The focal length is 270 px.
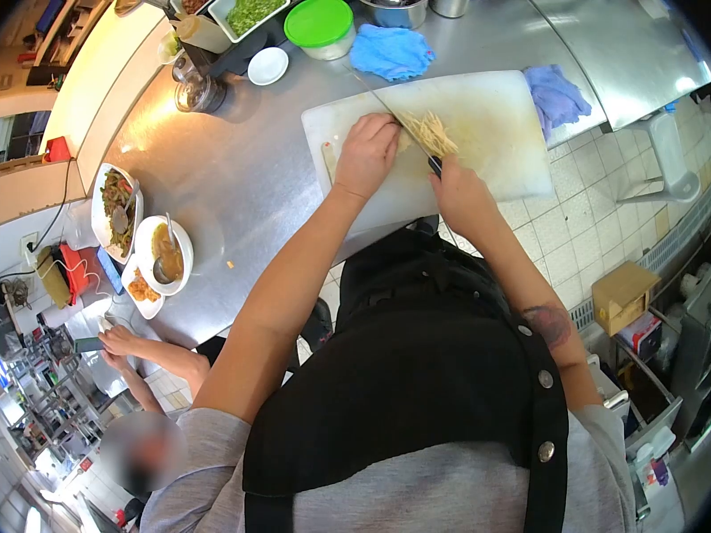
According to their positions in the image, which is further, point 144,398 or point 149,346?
point 144,398

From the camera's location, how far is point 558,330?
24.3 cm

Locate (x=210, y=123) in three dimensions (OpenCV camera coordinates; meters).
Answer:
(-0.271, -0.274, 0.414)

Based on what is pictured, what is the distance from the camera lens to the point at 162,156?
17.54 inches

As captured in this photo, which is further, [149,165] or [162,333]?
[162,333]

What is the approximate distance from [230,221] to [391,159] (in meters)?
0.308

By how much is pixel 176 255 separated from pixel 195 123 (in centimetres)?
27.6

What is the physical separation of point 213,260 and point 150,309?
0.844 feet

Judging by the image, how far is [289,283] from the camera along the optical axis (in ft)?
0.933

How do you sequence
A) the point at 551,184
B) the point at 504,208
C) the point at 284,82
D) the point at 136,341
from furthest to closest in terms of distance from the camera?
the point at 504,208
the point at 136,341
the point at 284,82
the point at 551,184

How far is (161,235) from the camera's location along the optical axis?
0.480m

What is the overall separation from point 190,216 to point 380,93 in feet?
1.394

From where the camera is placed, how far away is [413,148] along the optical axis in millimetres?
368

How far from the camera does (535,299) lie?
257mm

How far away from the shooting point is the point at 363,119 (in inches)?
12.80

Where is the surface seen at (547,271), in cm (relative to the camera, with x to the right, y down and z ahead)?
(98.5, 1.4, 115.1)

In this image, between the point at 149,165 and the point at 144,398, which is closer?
the point at 149,165

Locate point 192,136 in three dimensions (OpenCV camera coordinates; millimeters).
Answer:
(-316, -261, 425)

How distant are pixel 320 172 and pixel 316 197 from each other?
4.4cm

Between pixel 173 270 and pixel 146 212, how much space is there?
178 mm

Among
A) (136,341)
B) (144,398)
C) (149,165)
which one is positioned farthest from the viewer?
(144,398)

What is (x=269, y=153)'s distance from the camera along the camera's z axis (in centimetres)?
41.7

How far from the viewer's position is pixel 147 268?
0.481 meters
